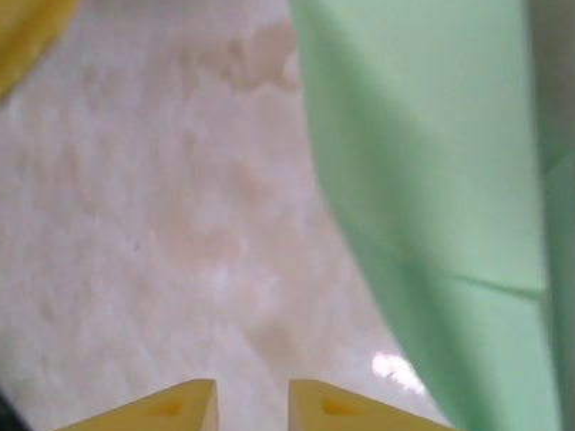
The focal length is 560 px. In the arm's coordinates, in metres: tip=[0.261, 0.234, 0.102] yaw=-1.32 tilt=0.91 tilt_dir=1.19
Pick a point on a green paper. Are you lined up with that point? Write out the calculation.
Green paper: pixel (413, 33)
Spot straight below the gripper: (489, 327)
Gap right in the picture ≈ -0.020 m
Gap up in the picture ≈ 0.088 m
Picture right, in the arm's axes = (cos(yaw), sin(yaw)) = (cos(-1.32), sin(-1.32)) = (0.248, -0.969)
Picture up, in the arm's axes = (-sin(yaw), cos(yaw)) = (0.969, 0.248)
Move = gap right × picture right + gap up × picture up = -0.020 × (0.248, -0.969) + 0.088 × (0.969, 0.248) = (0.080, 0.041) m
New position = tip + move = (0.261, 0.234) + (0.080, 0.041) = (0.341, 0.275) m
Distance to move = √(0.080² + 0.041²) = 0.090 m
Lined up (within 0.02 m)? 0.090 ≥ 0.02, so no
